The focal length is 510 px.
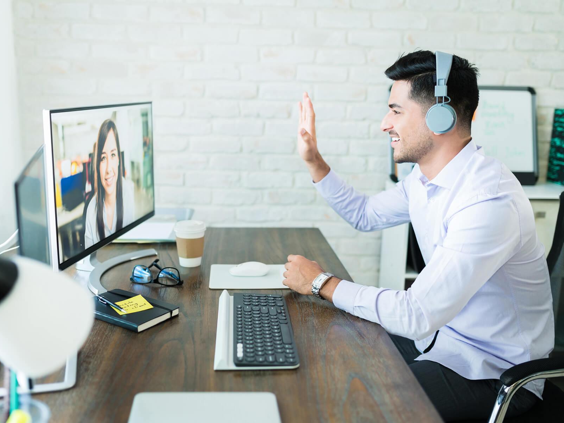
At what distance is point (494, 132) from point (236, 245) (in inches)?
55.3

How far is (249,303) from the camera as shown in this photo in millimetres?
1117

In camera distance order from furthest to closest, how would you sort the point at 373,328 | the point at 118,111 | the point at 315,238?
1. the point at 315,238
2. the point at 118,111
3. the point at 373,328

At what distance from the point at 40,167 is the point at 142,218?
1.54ft

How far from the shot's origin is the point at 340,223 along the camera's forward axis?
8.04ft

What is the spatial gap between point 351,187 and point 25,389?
1236mm

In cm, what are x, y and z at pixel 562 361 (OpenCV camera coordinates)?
(56, 30, 104)

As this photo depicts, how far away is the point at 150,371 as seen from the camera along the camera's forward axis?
2.80 ft

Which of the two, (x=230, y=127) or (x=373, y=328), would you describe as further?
(x=230, y=127)

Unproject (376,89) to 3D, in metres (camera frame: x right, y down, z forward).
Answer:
(0.43, -0.55, 2.32)

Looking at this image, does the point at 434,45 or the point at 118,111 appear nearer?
the point at 118,111

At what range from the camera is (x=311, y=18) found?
7.34ft

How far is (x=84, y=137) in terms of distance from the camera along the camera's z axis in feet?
3.75

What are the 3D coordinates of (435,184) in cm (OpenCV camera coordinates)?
(40, -7, 134)

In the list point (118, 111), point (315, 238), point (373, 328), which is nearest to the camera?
point (373, 328)

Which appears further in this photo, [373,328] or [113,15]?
[113,15]

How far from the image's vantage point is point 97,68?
2.20 meters

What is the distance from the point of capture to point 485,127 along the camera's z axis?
7.73 feet

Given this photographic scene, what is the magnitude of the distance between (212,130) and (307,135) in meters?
0.75

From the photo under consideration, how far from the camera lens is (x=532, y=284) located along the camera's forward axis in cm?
123

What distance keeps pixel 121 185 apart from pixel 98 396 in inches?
27.9

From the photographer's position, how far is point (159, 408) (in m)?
0.74

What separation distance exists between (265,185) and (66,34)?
3.52ft
